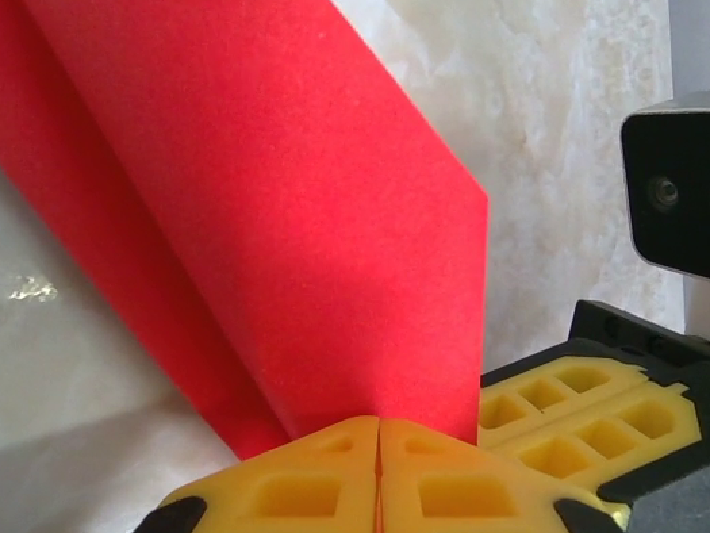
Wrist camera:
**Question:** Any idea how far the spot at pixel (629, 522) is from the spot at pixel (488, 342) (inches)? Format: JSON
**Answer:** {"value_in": 4.8}

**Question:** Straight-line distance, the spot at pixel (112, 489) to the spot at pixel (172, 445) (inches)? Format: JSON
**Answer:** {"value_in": 0.5}

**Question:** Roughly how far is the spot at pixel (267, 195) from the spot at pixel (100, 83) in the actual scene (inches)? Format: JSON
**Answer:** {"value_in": 1.1}

